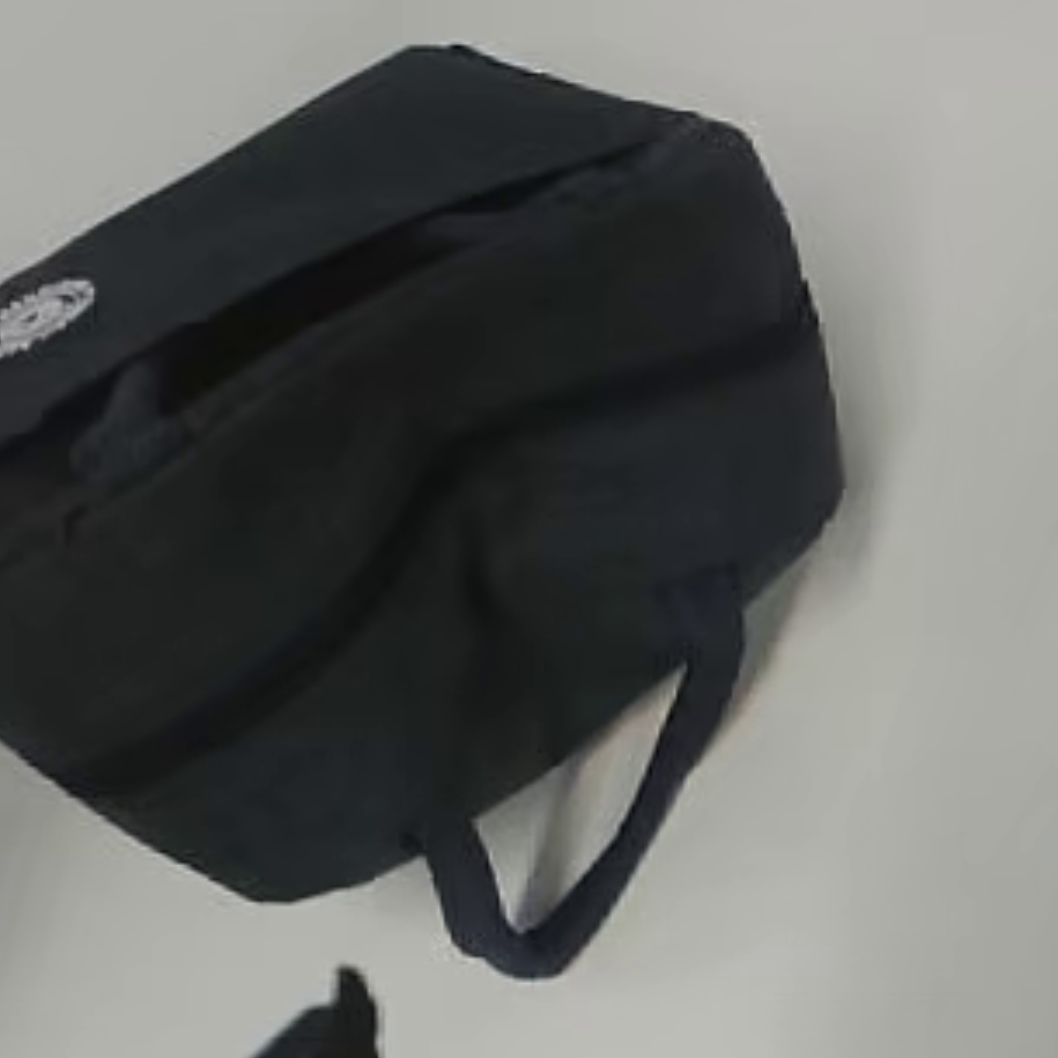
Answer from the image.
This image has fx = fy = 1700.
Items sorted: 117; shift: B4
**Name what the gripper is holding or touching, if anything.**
Nothing that can be seen

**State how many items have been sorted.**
117 items

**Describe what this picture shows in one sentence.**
A dark fabric bag with a looped handle and a partly open top lies on a plain light grey surface, with a dark tip poking in at the bottom edge.

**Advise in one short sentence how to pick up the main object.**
Grasp it by the fabric loop and lift slowly so nothing spills from the opening.

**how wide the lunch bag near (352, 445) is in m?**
I'd estimate 0.207 m.

